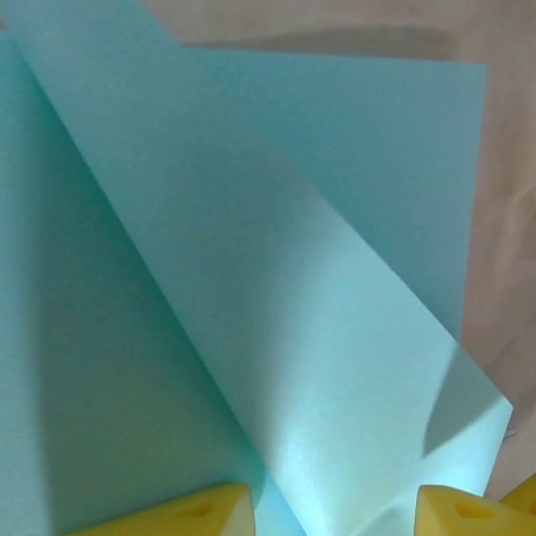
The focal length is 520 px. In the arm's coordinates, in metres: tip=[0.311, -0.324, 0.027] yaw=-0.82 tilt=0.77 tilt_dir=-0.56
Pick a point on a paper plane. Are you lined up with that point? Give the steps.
Paper plane: pixel (246, 331)
Where the gripper would land, going straight down: (317, 499)
Offset right in the image ≈ -0.014 m
Offset up in the image ≈ 0.036 m
Image right, in the arm's axes = (cos(yaw), sin(yaw)) = (cos(-0.82), sin(-0.82)) = (0.682, -0.731)
Image up, in the arm's axes = (-sin(yaw), cos(yaw)) = (0.731, 0.682)
Move = offset right × image right + offset up × image up = -0.014 × (0.682, -0.731) + 0.036 × (0.731, 0.682) = (0.017, 0.035) m
Target = tip + move = (0.311, -0.324) + (0.017, 0.035) = (0.328, -0.289) m
Length of the move = √(0.017² + 0.035²) = 0.039 m
Lined up (within 0.02 m)? 0.039 ≥ 0.02, so no
